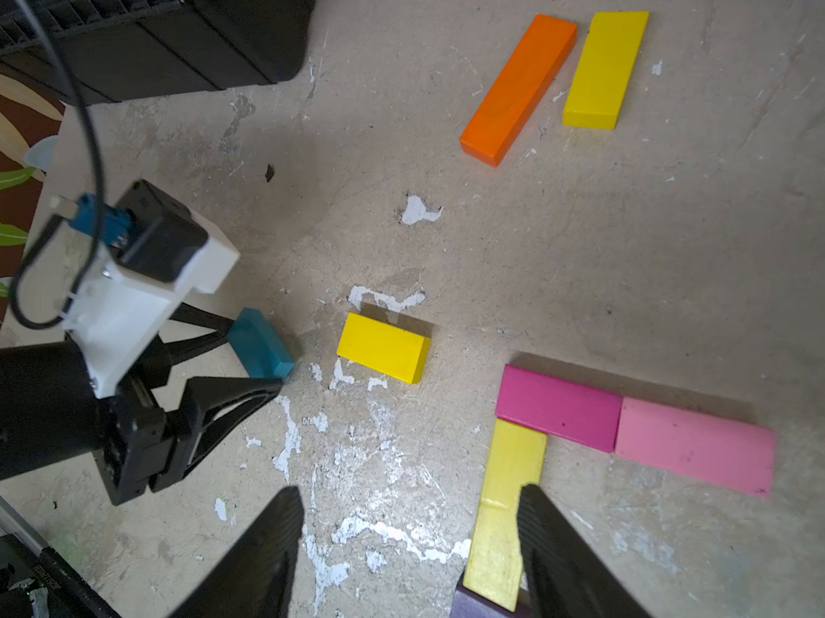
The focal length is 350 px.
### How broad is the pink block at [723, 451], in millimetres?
roughly 29 mm

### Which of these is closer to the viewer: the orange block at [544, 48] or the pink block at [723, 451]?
The pink block sits closer.

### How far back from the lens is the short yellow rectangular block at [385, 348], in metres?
Somewhere near 0.232 m.

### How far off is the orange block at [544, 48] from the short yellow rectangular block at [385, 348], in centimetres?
~20.8 cm

